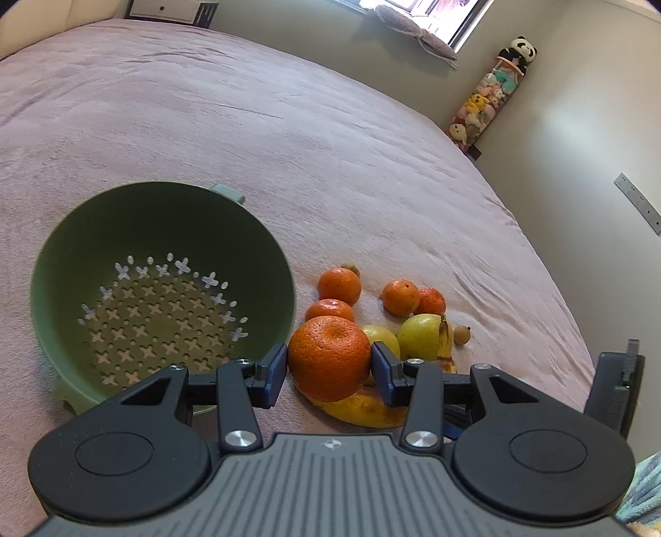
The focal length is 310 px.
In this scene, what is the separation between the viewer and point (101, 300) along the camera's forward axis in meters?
0.219

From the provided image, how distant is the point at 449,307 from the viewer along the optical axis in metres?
0.442

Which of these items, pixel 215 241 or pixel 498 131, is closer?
pixel 215 241

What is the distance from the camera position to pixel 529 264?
0.786m

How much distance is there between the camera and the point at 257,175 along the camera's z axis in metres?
0.440

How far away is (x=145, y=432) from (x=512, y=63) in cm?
280.3

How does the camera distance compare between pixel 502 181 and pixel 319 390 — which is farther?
pixel 502 181

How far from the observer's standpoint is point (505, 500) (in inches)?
1.49

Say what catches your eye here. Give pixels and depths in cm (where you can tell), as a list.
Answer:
- empty green colander [62,289]
- pink blanket [289,145]: 55.0 cm
- mandarin [329,358]: 13.4 cm

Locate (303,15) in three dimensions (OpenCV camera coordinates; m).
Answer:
(-0.198, -1.806, 1.567)

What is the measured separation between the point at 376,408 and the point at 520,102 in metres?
2.621

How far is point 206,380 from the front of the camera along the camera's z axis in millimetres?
94

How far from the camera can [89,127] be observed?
0.337m

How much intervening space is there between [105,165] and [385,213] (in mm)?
456

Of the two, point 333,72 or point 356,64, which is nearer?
point 333,72

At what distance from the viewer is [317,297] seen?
1.127 feet

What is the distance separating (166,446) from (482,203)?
3.468 feet

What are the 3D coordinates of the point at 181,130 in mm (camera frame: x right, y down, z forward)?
(-253, -245, 435)
